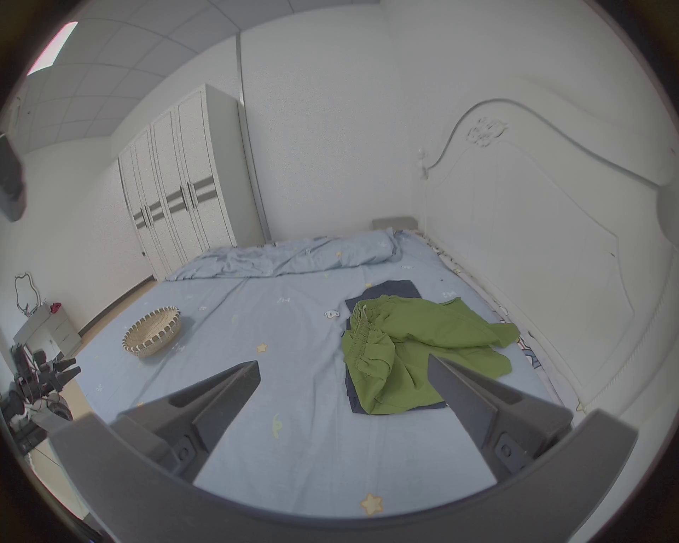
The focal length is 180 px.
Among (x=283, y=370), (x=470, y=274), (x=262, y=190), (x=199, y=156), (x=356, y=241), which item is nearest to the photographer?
(x=283, y=370)

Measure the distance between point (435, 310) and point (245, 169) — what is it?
2.014 m

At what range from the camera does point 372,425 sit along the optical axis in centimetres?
27.2

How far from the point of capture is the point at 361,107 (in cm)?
131.9

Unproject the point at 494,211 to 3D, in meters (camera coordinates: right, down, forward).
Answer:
(0.506, -0.195, 0.463)

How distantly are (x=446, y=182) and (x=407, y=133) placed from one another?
1013mm

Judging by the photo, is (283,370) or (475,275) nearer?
(283,370)

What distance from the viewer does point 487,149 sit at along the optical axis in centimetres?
41.4

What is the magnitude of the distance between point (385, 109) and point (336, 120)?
1.532 ft

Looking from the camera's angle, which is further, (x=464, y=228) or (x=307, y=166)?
(x=307, y=166)

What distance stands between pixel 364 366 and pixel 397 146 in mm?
1841

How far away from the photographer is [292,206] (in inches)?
71.03

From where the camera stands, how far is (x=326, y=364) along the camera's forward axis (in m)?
0.412

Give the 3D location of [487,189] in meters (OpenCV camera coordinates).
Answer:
(0.499, -0.275, 0.472)

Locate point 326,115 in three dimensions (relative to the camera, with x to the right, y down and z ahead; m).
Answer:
(-0.107, -1.452, 1.379)

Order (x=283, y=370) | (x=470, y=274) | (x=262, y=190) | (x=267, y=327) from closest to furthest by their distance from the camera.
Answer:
(x=283, y=370) < (x=267, y=327) < (x=470, y=274) < (x=262, y=190)

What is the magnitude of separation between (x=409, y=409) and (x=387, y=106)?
2.058 metres

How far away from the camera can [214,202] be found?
1.318m

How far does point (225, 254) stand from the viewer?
114.8 cm

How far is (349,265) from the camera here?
87.1 cm

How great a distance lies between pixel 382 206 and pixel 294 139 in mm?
1093

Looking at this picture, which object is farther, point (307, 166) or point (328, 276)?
point (307, 166)

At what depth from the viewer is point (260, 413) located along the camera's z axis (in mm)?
307
